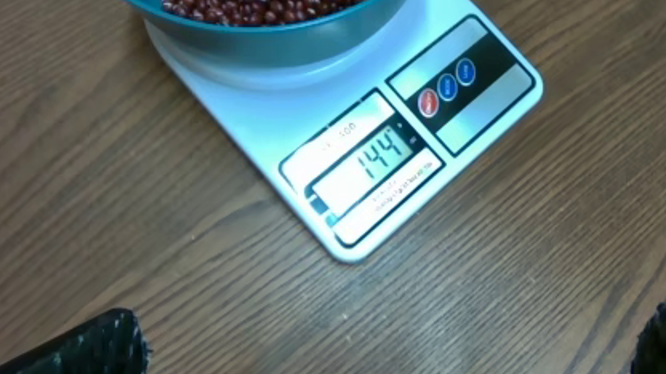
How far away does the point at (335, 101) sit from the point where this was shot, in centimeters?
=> About 27.2 cm.
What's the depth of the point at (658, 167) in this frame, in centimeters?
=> About 27.4 cm.
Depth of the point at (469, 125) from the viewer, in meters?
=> About 0.271 m.
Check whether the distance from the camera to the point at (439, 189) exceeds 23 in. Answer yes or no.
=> No.
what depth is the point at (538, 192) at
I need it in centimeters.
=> About 27.4 cm.
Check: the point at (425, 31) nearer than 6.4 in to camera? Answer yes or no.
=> No.
